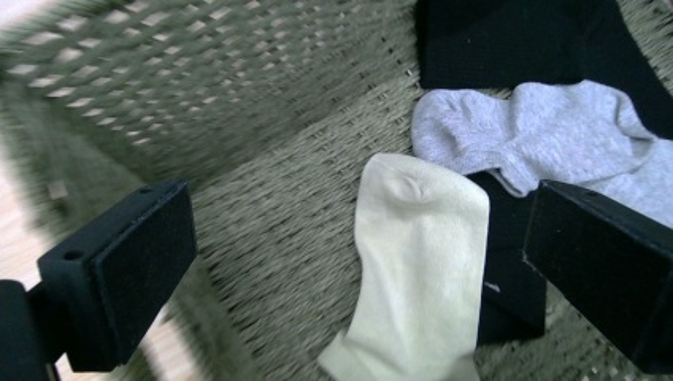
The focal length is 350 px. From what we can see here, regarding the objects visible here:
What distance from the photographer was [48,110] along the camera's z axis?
14.4 cm

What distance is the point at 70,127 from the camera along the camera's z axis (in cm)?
15.3

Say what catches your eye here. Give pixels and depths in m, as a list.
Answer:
- grey sock (548, 130): 0.212 m
- cream sock (416, 262): 0.204 m

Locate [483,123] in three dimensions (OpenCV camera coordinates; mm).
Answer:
(94, -43, 219)

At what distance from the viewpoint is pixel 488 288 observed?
20.2cm

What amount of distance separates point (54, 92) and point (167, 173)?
8.3cm

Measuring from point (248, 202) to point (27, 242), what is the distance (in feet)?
0.49

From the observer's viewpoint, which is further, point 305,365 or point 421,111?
point 421,111

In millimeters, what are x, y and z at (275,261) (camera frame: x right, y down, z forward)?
(-38, 44, 217)

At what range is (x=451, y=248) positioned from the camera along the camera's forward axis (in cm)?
19.9

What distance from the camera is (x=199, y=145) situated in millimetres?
228

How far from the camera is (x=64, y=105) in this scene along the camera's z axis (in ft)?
0.50

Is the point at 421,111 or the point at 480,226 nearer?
the point at 480,226

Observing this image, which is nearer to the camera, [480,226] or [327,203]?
[480,226]

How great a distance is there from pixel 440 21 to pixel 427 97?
5.9cm

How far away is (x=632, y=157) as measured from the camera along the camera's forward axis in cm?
20.0

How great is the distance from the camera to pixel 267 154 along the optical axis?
9.06 inches

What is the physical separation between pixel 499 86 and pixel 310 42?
13.2 cm
